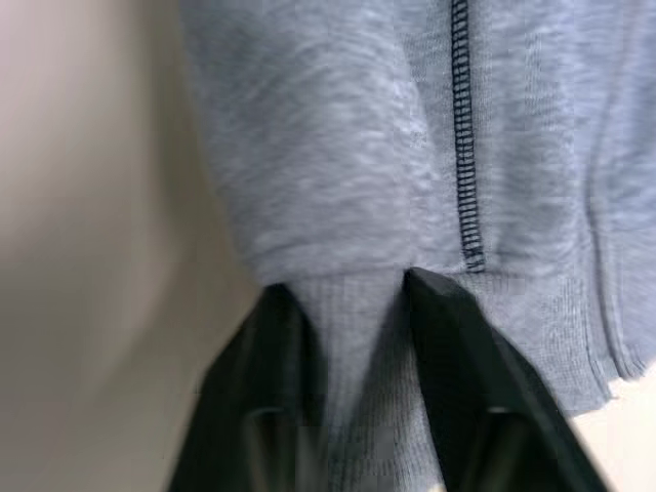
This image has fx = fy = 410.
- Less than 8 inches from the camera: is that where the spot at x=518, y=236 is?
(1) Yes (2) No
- (1) Yes
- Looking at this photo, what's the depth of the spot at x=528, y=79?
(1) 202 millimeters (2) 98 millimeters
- (2) 98 millimeters
